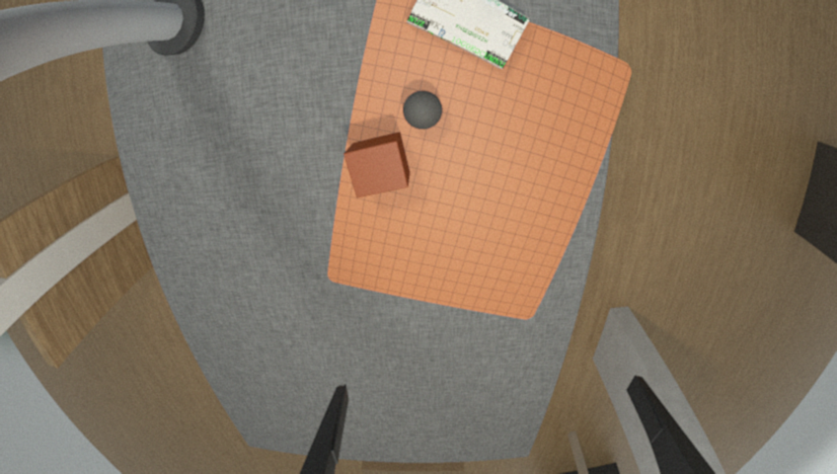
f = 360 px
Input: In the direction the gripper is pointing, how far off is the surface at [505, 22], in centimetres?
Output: I'd say 31.3 cm.
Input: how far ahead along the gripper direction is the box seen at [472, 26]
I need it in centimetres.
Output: The box seen at [472, 26] is 31.3 cm ahead.
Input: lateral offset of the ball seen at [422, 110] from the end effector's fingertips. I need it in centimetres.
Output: 2.7 cm to the left.
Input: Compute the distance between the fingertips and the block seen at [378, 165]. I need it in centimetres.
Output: The gap is 29.1 cm.
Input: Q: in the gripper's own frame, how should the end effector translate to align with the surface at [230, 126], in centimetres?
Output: 27.0 cm to the left and 4.0 cm up should do it.
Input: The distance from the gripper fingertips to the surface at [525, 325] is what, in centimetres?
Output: About 44.7 cm.
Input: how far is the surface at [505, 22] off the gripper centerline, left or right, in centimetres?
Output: Approximately 6.0 cm to the right.
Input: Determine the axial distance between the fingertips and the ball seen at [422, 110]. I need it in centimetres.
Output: Roughly 29.3 cm ahead of the tips.
